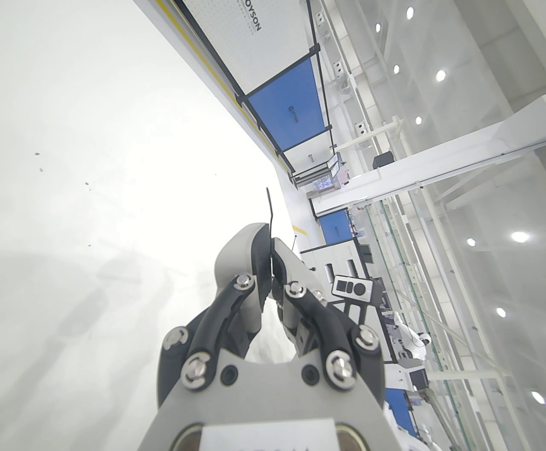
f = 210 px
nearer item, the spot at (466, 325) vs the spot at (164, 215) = The spot at (164, 215).
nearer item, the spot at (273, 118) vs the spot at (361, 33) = The spot at (273, 118).
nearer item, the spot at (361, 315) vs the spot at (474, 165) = The spot at (361, 315).
